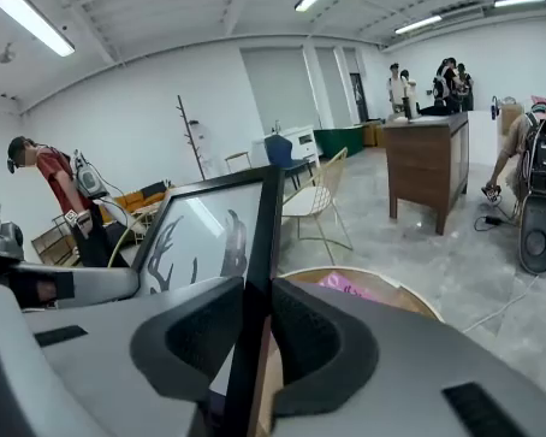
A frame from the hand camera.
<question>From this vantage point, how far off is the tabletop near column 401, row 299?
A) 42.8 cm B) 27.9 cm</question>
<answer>A</answer>
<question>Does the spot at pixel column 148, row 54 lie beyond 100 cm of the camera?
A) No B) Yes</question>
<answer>B</answer>
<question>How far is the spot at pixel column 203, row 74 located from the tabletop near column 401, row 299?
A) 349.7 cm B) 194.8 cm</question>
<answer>A</answer>
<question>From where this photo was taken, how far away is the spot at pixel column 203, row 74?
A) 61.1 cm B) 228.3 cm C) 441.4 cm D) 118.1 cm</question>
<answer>B</answer>
